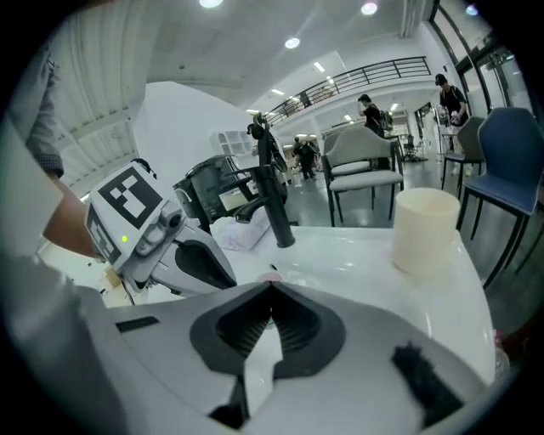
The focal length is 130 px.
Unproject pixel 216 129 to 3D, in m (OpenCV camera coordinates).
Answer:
(-1.333, -2.030, 2.438)

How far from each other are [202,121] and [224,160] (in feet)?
6.102

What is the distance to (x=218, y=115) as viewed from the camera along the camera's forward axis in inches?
96.82

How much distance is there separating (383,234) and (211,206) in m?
1.651

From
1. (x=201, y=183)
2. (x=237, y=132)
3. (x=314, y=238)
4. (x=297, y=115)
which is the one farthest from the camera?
(x=297, y=115)

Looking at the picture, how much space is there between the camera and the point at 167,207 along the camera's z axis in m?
0.119

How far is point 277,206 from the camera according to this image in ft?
0.819

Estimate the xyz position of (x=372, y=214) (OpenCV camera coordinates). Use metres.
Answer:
(0.946, -0.032, 1.051)

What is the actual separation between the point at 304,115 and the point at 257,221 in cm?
618.3

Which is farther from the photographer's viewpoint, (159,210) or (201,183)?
(201,183)

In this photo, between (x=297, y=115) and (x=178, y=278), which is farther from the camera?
(x=297, y=115)

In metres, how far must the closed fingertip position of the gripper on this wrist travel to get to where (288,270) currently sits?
0.136

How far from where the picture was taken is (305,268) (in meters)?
0.219

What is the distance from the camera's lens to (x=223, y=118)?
2.565 metres

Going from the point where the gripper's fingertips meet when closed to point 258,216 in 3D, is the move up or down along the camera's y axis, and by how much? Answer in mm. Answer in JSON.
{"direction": "up", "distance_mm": 57}

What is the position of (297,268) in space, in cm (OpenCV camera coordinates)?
(4.3, 9.4, 22.4)

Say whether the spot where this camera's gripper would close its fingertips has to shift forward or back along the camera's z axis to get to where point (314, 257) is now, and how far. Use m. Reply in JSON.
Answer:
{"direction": "forward", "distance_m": 0.122}

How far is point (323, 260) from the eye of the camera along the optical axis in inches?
8.48

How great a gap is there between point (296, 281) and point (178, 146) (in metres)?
2.783

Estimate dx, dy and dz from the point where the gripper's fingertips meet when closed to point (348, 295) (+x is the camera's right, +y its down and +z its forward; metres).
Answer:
(0.112, 0.056, 0.042)

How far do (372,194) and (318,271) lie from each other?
1321 mm

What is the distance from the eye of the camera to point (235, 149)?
267.7 centimetres

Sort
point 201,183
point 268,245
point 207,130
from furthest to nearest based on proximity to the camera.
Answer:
1. point 207,130
2. point 201,183
3. point 268,245

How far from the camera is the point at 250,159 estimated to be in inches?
118.72

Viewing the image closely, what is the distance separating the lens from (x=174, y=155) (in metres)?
1.763

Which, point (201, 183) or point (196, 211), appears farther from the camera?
point (196, 211)
